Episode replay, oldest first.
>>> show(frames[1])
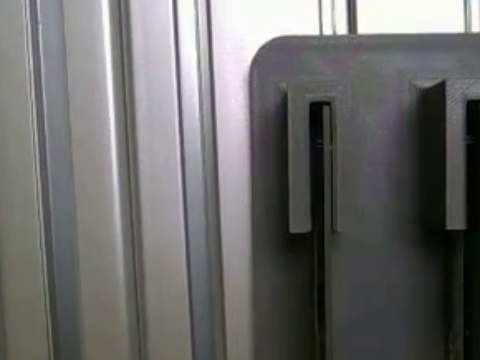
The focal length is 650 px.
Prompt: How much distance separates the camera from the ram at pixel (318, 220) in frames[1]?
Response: 15 centimeters

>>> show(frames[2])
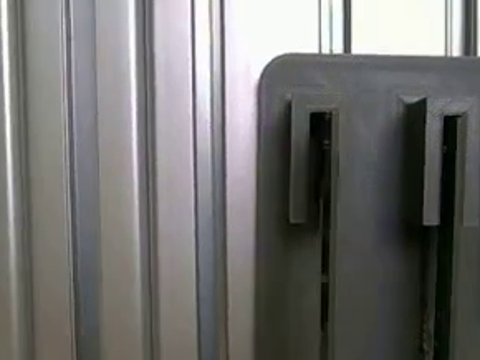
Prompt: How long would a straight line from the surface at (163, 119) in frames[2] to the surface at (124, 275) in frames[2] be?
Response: 5 centimeters

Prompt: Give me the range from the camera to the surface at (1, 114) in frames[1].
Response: 18 centimeters

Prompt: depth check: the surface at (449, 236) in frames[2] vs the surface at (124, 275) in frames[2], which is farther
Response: The surface at (124, 275) in frames[2]

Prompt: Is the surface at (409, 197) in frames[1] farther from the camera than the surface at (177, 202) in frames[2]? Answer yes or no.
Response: No

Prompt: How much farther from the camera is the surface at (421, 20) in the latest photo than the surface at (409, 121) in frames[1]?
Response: 3 centimeters

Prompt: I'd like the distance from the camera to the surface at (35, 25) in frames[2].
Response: 21 centimeters

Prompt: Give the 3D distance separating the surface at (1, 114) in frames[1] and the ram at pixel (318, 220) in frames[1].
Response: 9 centimeters

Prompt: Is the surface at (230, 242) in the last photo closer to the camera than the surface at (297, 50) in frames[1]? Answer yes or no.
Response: No

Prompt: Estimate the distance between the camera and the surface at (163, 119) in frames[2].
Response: 21 centimeters

